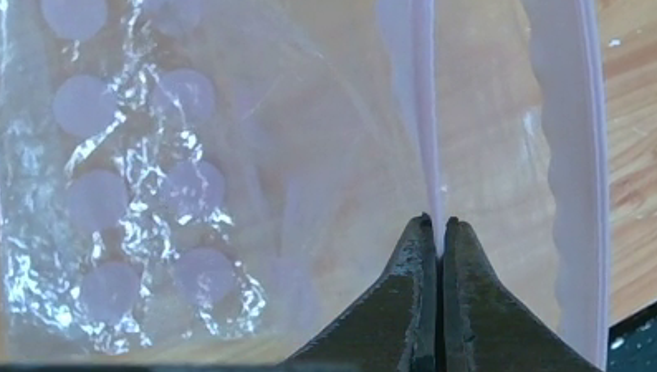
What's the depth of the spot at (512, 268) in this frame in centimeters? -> About 35.4 centimetres.
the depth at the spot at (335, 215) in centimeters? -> About 34.5 centimetres.
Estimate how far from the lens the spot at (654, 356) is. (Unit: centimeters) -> About 36.6 centimetres.
